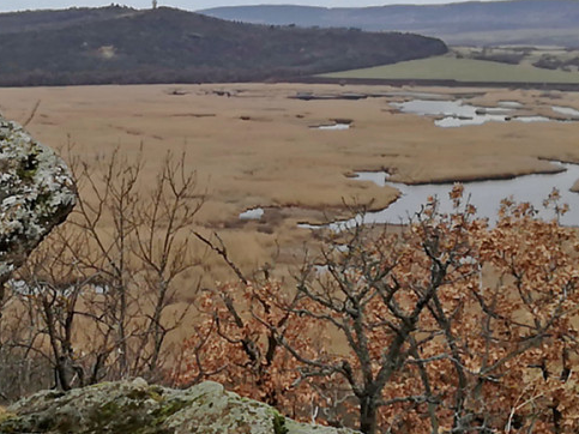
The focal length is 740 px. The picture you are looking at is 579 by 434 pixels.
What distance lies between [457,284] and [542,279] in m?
2.66

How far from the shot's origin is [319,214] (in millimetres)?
48315

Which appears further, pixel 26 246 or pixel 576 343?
pixel 576 343

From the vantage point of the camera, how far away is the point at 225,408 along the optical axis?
6989 millimetres

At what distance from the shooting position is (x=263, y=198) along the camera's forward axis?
53.1 meters

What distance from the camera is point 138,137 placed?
77.9m

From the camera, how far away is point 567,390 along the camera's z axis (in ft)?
59.1

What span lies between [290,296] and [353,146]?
5079 cm

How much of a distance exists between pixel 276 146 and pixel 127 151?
1616 cm

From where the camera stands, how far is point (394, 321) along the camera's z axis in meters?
21.4

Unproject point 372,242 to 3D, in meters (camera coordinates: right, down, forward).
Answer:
(2.63, 0.83, 24.50)

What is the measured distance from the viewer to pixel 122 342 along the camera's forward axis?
1492 centimetres

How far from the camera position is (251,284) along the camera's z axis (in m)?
17.9

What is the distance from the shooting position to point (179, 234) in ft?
141

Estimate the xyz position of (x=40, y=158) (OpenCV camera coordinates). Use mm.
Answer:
(-2224, -520, 6373)

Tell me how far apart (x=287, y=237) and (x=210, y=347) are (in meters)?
24.4

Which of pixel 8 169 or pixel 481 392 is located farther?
pixel 481 392

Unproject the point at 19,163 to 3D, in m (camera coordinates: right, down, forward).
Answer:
(-2.36, -0.47, 6.22)

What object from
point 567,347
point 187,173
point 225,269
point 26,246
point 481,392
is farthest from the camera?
point 187,173

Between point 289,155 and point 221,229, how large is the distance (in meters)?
26.9

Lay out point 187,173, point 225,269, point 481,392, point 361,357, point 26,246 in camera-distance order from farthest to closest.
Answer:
point 187,173 > point 225,269 > point 481,392 > point 361,357 > point 26,246

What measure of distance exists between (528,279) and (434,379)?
4.04 m
